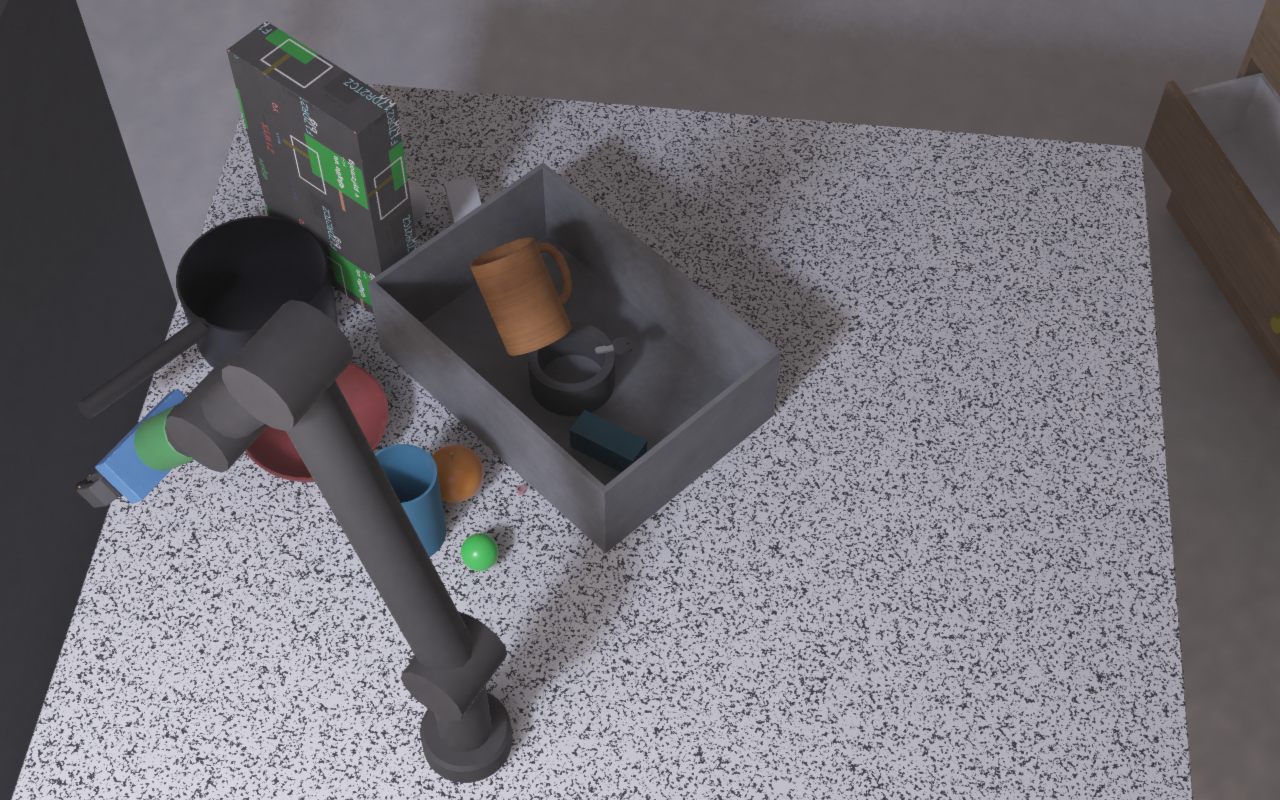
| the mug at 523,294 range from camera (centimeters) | 189 |
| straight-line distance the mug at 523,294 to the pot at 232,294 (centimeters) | 40 |
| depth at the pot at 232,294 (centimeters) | 207 |
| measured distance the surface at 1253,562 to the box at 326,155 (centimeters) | 151 |
